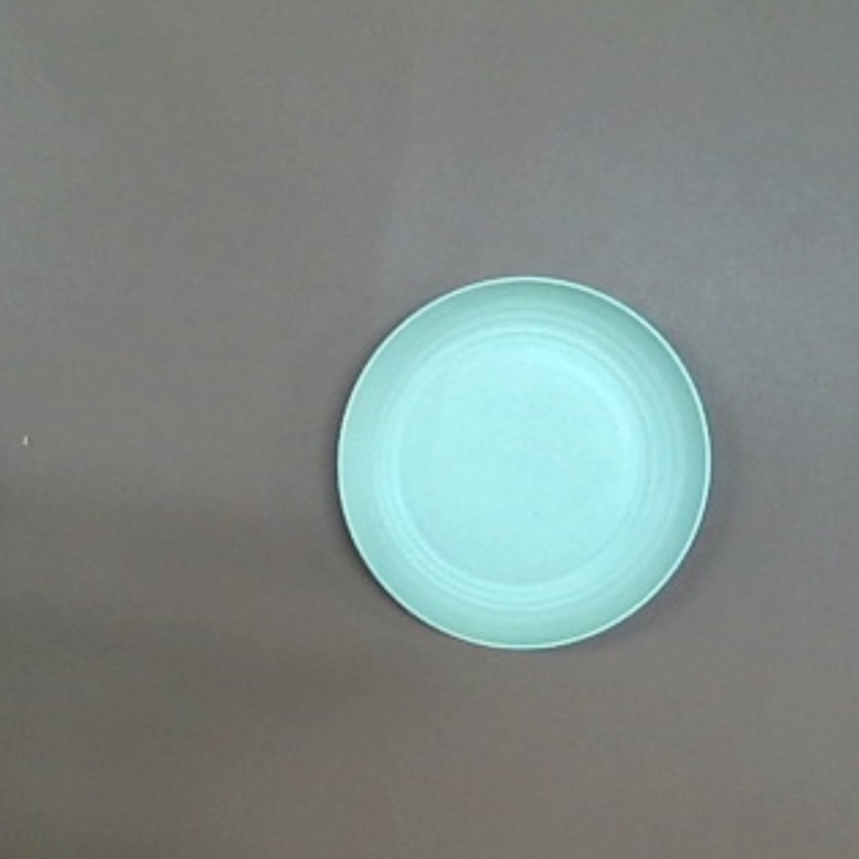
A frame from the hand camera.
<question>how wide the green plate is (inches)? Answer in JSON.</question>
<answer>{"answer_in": 8.9}</answer>
